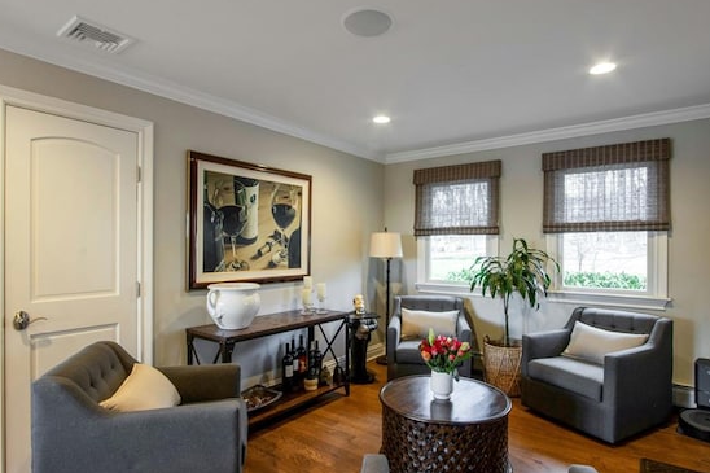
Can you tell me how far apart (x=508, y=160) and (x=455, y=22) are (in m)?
2.49

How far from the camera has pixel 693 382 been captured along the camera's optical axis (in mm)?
3313

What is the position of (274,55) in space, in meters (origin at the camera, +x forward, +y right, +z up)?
(2.43, -0.48, 1.07)

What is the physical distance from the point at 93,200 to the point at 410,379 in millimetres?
2369

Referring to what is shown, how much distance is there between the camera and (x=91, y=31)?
85.1 inches

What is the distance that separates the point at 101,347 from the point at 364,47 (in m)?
2.14

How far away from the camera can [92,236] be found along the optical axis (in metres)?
2.53

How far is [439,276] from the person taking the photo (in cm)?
475

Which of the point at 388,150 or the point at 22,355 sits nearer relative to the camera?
the point at 22,355

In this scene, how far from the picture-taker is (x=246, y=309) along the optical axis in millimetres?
2932

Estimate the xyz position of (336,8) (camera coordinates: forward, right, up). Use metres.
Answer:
(1.95, -0.09, 1.08)

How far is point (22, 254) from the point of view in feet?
7.42

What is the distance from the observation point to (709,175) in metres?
3.29

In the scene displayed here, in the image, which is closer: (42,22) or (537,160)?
(42,22)

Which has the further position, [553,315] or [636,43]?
[553,315]

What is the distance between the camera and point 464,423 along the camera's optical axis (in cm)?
221

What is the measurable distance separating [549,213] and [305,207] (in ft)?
7.80

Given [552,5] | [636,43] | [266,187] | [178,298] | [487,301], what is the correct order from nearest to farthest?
1. [552,5]
2. [636,43]
3. [178,298]
4. [266,187]
5. [487,301]

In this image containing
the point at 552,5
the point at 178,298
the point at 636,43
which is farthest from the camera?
the point at 178,298

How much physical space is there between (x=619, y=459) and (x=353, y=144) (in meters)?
3.55

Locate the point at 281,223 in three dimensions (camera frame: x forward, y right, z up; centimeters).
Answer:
(376, -67, 12)

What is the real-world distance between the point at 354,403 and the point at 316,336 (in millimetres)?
811

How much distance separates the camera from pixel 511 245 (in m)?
4.24
